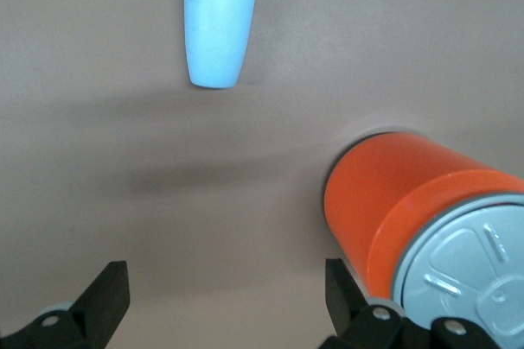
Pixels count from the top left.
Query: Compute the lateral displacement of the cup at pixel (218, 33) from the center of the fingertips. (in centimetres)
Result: 2.0 centimetres to the left
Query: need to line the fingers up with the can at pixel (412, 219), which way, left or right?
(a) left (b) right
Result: b
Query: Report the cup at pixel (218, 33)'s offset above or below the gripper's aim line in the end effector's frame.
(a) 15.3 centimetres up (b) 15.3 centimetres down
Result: a
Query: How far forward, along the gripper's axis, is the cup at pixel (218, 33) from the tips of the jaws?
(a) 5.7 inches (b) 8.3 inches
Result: b
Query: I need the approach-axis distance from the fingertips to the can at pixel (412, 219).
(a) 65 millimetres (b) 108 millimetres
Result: b
